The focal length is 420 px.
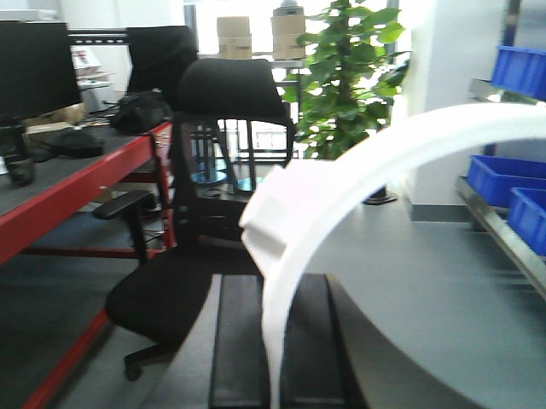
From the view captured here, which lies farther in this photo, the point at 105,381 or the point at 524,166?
the point at 524,166

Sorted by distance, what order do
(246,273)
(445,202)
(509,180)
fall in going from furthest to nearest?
(445,202)
(509,180)
(246,273)

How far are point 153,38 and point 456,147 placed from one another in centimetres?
209.2

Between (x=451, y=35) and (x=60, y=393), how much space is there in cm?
226.0

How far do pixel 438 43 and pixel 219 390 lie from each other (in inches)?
92.41

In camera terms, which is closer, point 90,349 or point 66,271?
point 90,349

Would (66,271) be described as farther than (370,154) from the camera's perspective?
Yes

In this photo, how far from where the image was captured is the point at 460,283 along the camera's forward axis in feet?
6.360

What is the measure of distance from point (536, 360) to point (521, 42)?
56.28 inches

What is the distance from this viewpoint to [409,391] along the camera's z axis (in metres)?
0.065

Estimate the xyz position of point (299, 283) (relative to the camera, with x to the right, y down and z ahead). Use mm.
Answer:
(7, 21, 99)

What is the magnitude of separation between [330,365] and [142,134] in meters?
1.795

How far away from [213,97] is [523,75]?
1.192m

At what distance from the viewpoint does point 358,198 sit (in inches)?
3.24

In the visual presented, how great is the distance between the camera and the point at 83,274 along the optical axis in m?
2.095

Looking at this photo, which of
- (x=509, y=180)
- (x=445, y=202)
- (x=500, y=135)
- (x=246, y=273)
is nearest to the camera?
(x=500, y=135)

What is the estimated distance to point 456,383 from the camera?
4.735 ft

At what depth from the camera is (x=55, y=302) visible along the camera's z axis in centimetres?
189.4

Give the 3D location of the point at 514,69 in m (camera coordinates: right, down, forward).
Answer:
(0.978, -0.493, 1.709)

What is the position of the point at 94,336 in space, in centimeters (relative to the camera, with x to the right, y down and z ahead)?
(-65.8, 54.3, 160.0)

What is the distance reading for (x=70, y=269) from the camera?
2.140m

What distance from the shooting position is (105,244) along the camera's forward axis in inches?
93.17

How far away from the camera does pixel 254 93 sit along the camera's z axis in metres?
1.486
